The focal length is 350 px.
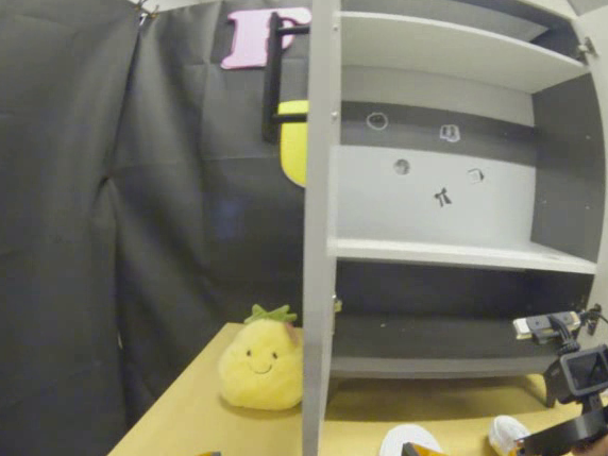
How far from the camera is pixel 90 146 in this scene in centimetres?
78.5

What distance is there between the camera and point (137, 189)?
895 mm

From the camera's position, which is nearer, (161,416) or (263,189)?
(161,416)

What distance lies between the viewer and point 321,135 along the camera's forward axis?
0.713ft

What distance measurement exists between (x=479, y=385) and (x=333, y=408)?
0.308 meters

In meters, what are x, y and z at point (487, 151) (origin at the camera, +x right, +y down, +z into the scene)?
(0.399, -0.212, 0.664)

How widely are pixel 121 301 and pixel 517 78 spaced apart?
49.33 inches

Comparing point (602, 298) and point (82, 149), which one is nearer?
point (602, 298)

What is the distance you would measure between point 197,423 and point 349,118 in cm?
74.4

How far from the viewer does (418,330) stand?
23.54 inches

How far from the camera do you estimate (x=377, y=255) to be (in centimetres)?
44.9

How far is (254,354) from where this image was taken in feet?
1.730

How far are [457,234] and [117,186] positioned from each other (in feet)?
3.032

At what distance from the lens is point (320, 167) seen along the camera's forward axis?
0.220 meters

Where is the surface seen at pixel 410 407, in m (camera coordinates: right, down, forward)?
(0.192, 0.353, 0.499)

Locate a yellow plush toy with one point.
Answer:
(263, 367)

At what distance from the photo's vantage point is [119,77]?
844 millimetres

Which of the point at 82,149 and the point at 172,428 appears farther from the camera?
the point at 82,149
